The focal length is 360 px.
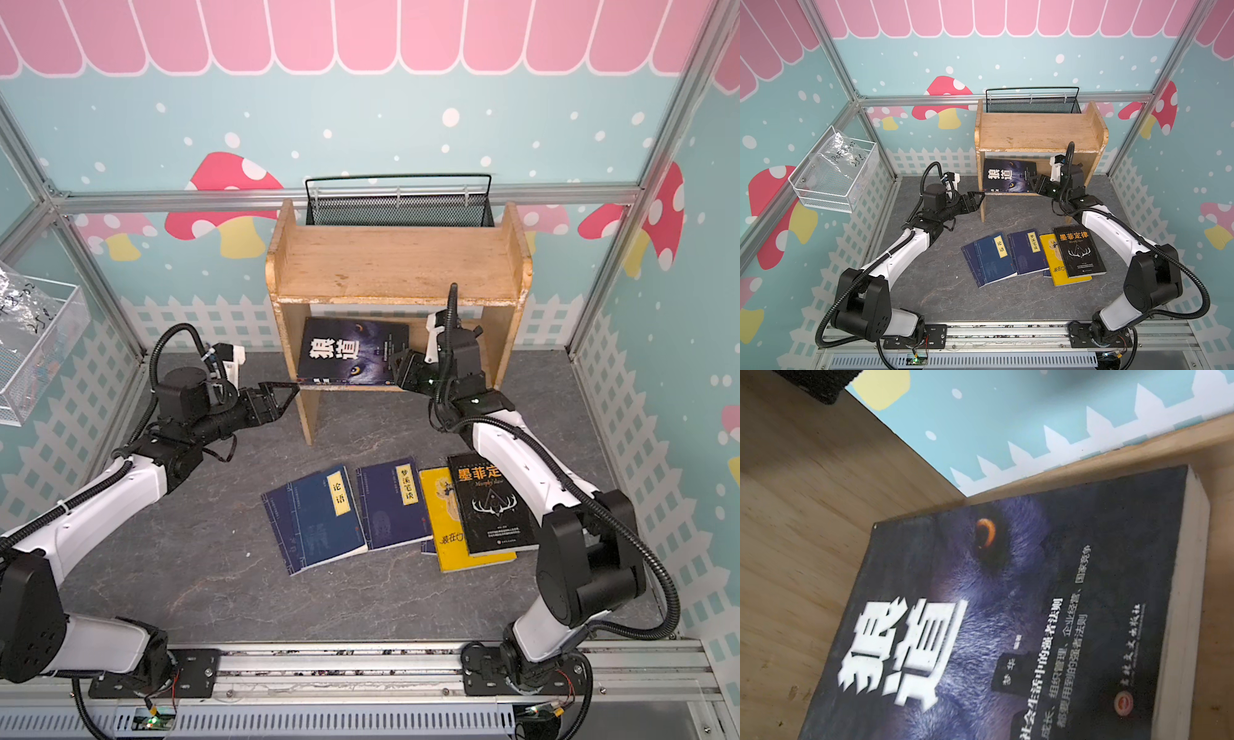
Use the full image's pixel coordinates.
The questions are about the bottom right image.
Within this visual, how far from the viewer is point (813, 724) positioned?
0.23m

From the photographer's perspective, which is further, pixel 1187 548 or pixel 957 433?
pixel 957 433

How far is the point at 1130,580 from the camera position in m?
0.11

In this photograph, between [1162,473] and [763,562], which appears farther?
[763,562]

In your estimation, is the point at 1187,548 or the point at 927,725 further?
the point at 927,725

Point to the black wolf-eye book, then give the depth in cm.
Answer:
(999,622), 15.0 cm

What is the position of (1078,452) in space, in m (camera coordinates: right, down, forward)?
(0.113, -0.117, 0.435)

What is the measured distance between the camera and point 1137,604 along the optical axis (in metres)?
0.11

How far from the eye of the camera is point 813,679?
242 millimetres

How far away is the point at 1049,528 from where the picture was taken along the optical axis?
152 millimetres

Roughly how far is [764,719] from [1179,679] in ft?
0.72

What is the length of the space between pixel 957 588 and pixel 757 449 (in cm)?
13.8

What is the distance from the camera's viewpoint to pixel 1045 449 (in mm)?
453

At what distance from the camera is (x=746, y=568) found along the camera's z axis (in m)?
0.23

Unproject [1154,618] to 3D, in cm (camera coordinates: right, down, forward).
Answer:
(5.1, 1.8, 10.1)

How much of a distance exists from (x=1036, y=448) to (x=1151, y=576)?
0.37m

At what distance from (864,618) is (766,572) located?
0.05 m

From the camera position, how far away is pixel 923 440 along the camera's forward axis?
0.54 meters
